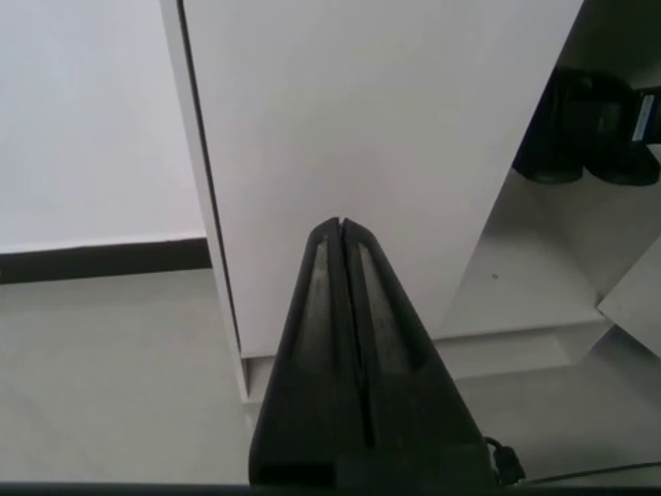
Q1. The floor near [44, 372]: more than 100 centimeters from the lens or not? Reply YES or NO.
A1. NO

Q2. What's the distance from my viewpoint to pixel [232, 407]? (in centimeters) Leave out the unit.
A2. 58.1

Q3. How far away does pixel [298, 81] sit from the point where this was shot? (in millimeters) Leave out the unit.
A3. 263

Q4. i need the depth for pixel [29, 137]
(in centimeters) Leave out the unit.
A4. 52.3

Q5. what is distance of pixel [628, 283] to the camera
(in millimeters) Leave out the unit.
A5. 535

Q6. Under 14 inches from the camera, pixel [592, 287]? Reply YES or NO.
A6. NO

